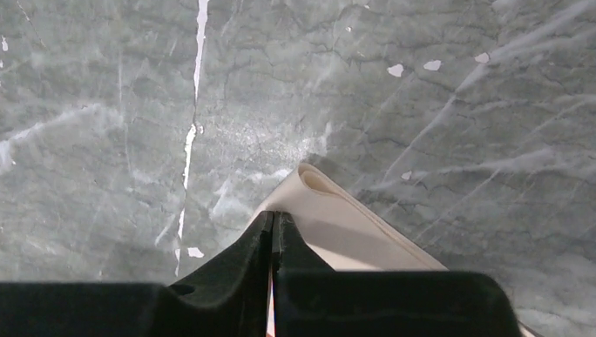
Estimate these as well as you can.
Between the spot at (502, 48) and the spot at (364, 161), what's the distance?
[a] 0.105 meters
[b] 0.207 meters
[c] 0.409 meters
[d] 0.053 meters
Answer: d
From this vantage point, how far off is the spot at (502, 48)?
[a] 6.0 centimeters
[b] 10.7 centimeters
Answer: b
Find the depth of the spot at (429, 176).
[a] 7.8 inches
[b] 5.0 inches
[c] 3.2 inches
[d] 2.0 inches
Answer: b
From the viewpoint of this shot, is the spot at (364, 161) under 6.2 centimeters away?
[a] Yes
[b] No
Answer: b
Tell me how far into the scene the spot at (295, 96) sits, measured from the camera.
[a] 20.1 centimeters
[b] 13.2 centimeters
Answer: b
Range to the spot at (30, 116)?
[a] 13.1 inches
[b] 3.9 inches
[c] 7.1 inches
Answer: c
